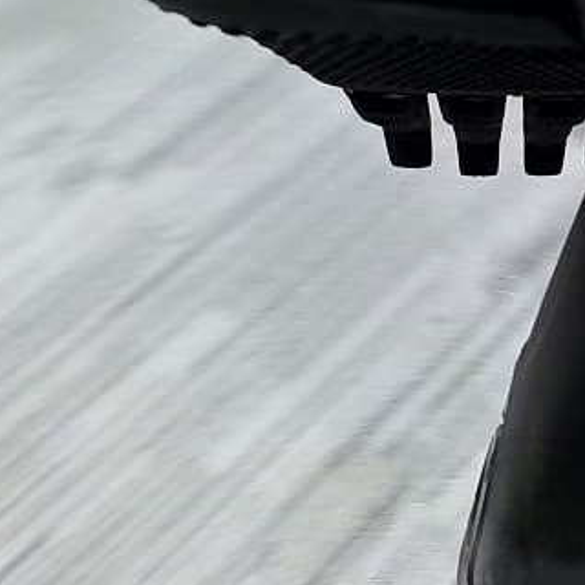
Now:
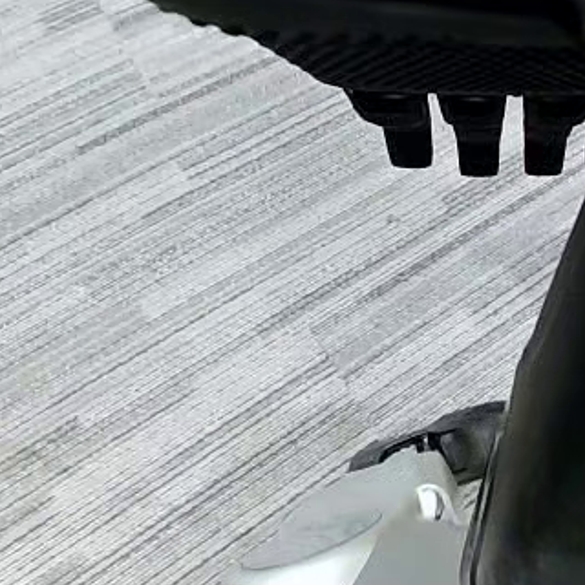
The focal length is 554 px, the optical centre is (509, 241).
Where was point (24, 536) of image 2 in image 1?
out of view
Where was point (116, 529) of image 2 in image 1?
out of view
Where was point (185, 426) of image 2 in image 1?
[276, 581]
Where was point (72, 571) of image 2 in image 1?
out of view
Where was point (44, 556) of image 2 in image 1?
out of view
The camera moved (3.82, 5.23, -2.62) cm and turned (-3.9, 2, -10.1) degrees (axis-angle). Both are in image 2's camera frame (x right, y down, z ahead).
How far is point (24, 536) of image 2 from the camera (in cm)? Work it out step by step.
Same point in image 1: out of view, so can't triangulate
Estimated depth ≈ 52.1 cm
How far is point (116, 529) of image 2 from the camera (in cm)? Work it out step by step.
Same point in image 1: out of view, so can't triangulate
Estimated depth ≈ 52.9 cm
